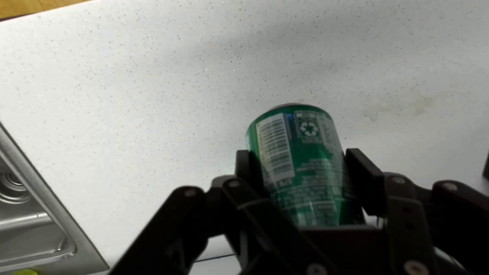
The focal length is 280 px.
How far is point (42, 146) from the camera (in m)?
0.530
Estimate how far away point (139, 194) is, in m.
0.604
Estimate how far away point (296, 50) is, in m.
0.465
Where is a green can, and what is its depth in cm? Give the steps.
Position in the image: (302, 160)
Edges: (262, 182), (343, 157)
Size in the image = √((343 - 262)² + (182 - 157)²) = 85 px
Real size ≈ 4.4 cm
Distance from the camera = focal length × real size / size in the image = 280 × 4.4 / 85 = 14.5 cm
